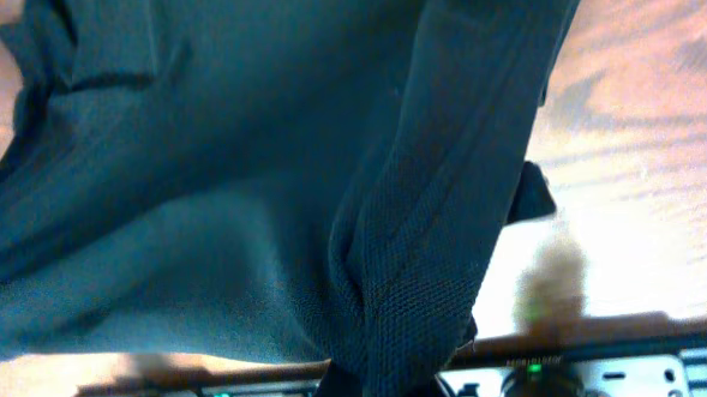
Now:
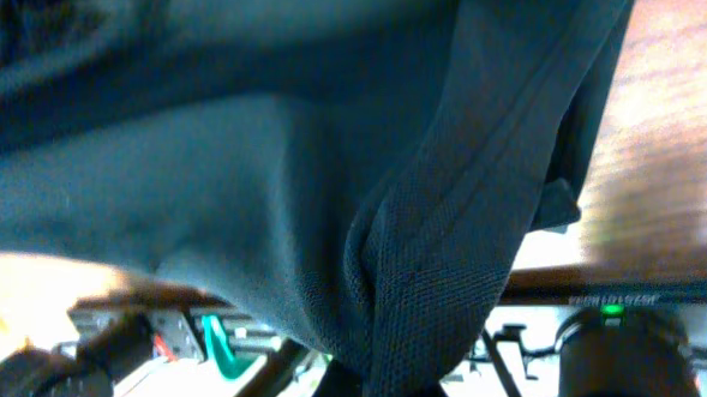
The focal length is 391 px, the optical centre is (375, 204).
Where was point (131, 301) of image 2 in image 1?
[141, 387]
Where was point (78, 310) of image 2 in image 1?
out of view
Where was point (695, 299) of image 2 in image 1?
[587, 356]
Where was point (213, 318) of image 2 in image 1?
[224, 396]
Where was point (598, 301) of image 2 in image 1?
[525, 363]
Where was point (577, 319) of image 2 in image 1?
[512, 377]
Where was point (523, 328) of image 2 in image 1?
[478, 385]
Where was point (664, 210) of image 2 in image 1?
[560, 296]
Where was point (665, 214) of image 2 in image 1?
[561, 298]
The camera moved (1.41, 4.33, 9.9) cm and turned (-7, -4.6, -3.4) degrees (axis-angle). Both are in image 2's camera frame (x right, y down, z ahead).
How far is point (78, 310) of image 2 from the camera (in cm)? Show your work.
Match in image 1: out of view, so can't triangulate
Depth by eye ≈ 55.4 cm
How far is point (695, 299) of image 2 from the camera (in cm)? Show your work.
Match in image 1: (587, 356)
Lens distortion: small
With the camera's turn undone = (587, 356) rotated by (7, 4.6, 3.4) degrees = (611, 322)
Disparity in x = 611 - 695 = -84 px
Pixels from centre = 611 - 375 = 236 px
Depth = (focal length * move right - pixels from centre * move ahead) / disparity = (391 * 1.41 - 236 * 9.9) / (-84) = (551.31 - 2336.4) / (-84) = -1785.09 / (-84) = 21.3 cm
